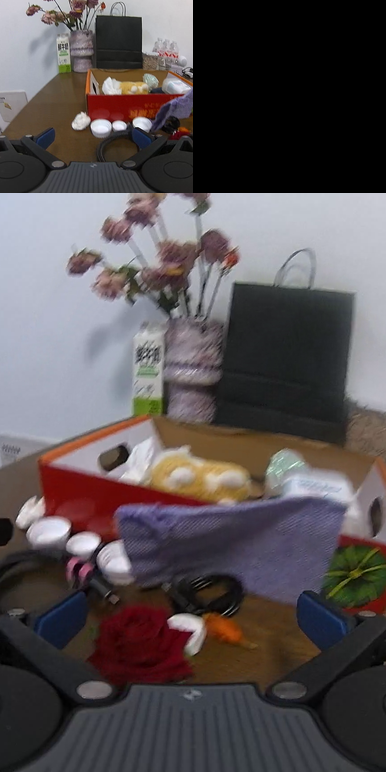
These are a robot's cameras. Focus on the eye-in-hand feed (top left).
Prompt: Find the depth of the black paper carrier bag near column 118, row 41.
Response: From the viewpoint of this photo, the black paper carrier bag near column 118, row 41 is 60.3 centimetres away.

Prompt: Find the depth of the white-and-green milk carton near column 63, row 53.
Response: From the viewpoint of this photo, the white-and-green milk carton near column 63, row 53 is 64.8 centimetres away.

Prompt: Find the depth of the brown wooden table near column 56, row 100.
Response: From the viewpoint of this photo, the brown wooden table near column 56, row 100 is 37.4 centimetres away.

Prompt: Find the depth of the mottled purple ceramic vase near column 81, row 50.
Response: From the viewpoint of this photo, the mottled purple ceramic vase near column 81, row 50 is 61.6 centimetres away.

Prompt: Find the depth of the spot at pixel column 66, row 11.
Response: From the viewpoint of this photo, the spot at pixel column 66, row 11 is 61.9 centimetres away.

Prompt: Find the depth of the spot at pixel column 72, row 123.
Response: From the viewpoint of this photo, the spot at pixel column 72, row 123 is 24.9 centimetres away.

